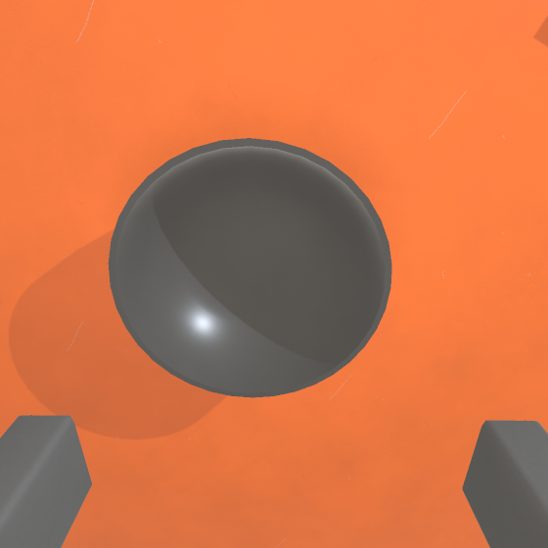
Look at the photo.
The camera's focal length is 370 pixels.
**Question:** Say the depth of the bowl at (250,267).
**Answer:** Somewhere near 214 millimeters.

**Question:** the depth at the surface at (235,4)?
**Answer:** The surface at (235,4) sits about 168 millimeters away.

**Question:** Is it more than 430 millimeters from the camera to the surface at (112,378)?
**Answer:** No.

